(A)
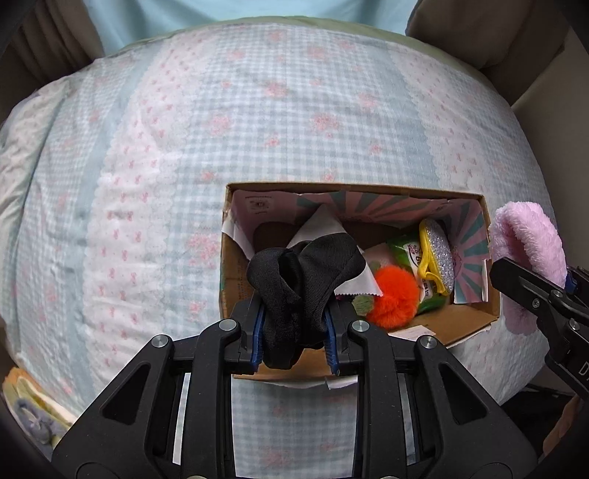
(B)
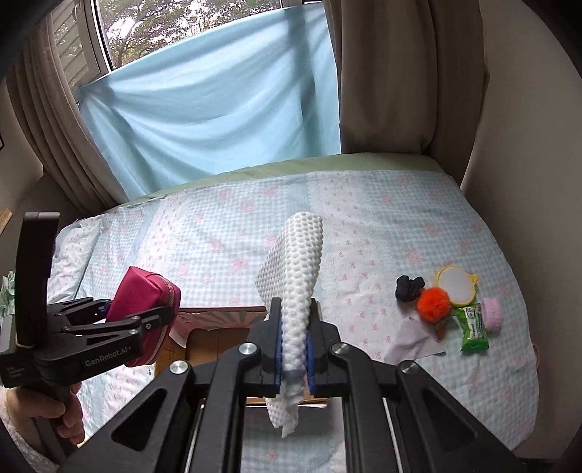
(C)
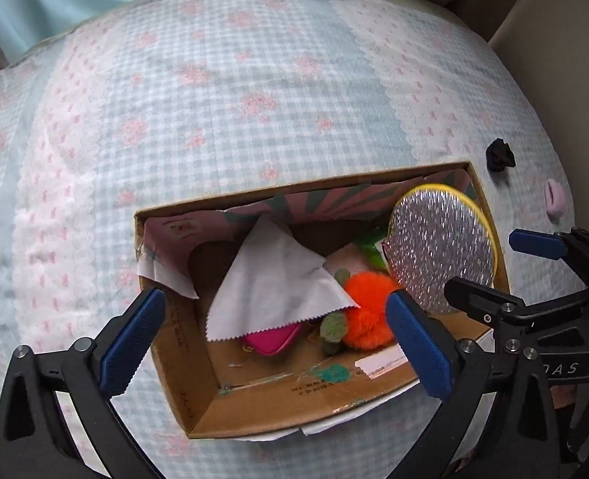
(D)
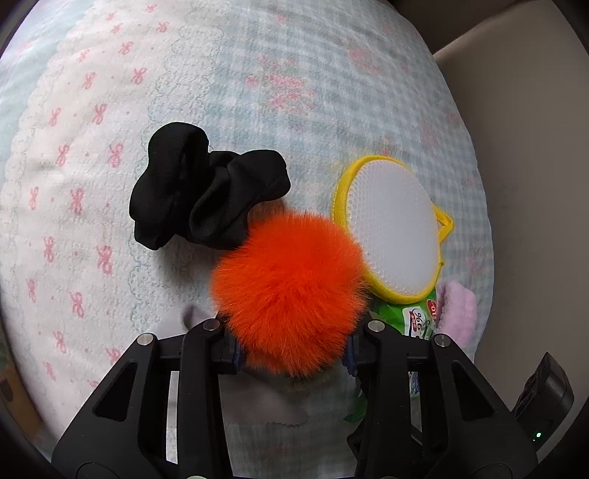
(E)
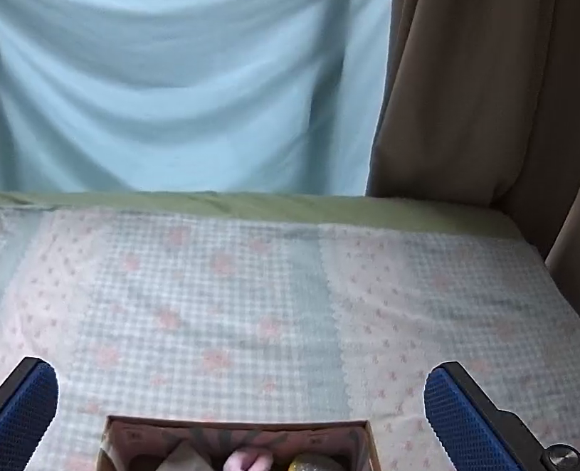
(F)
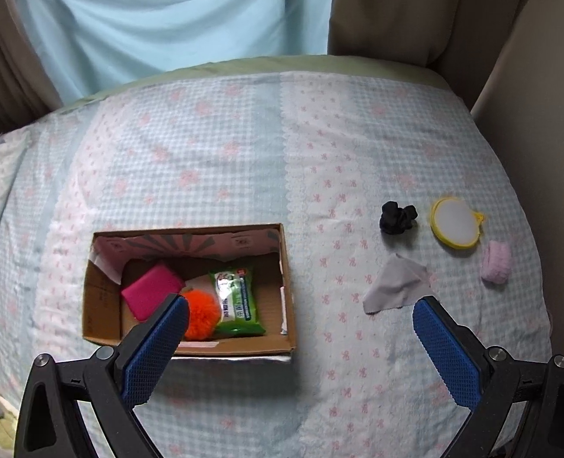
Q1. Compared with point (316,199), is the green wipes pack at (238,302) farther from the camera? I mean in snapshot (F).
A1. No

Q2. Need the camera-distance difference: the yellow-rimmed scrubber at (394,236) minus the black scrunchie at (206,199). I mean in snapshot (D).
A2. 5.8 centimetres

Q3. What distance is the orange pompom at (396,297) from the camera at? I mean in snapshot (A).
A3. 22.0 centimetres

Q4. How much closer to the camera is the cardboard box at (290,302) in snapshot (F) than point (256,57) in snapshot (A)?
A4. 6.4 centimetres

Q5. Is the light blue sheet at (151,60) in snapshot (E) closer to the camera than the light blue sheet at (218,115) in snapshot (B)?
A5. No

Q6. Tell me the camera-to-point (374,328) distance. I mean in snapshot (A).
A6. 7.4 centimetres

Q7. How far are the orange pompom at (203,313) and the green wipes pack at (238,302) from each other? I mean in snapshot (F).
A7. 5.3 centimetres

